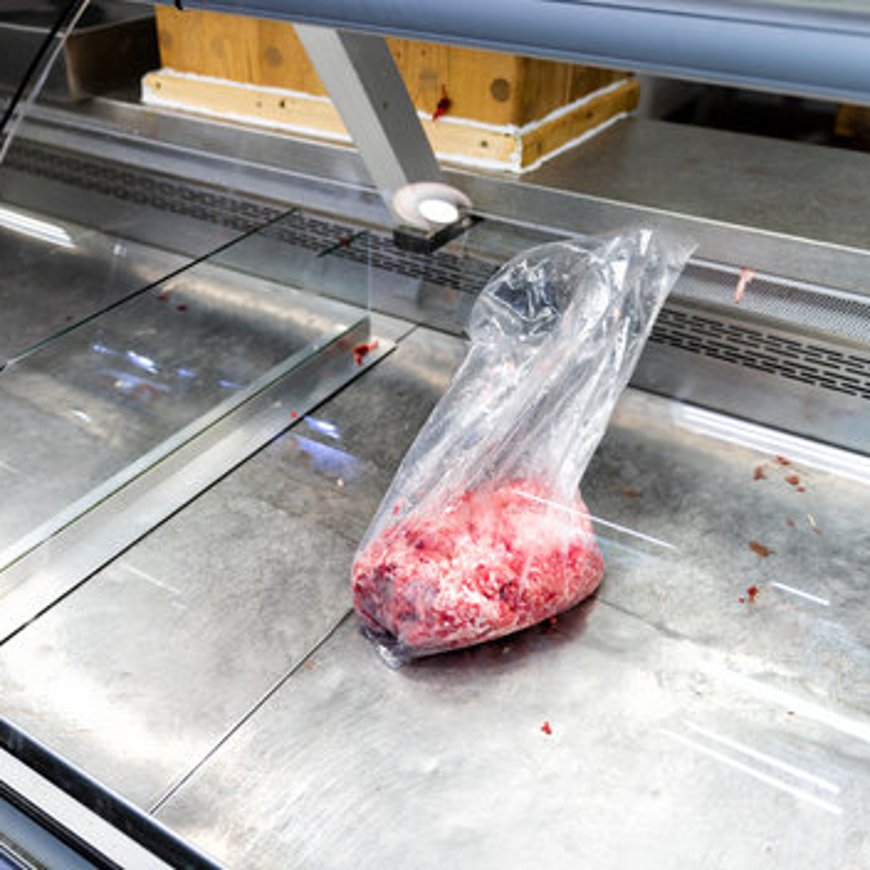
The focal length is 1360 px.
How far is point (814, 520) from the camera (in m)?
0.993
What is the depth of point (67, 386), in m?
0.988
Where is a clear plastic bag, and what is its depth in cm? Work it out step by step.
Pixel: (515, 451)
Endpoints: (406, 658), (633, 228)
Span in the image = √((633 - 406)² + (658 - 228)²) = 486 px
Real span ≈ 34.2 cm
Distance from the camera = focal length × real span / span in the image = 1360 × 34.2 / 486 = 95.7 cm
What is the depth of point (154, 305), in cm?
105.6
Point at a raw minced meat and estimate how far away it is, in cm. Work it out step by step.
Pixel: (475, 569)
Endpoints: (354, 604), (594, 535)
Span in the image = √((594 - 354)² + (604 - 535)²) = 250 px
Real span ≈ 16.9 cm
Distance from the camera = focal length × real span / span in the image = 1360 × 16.9 / 250 = 91.9 cm
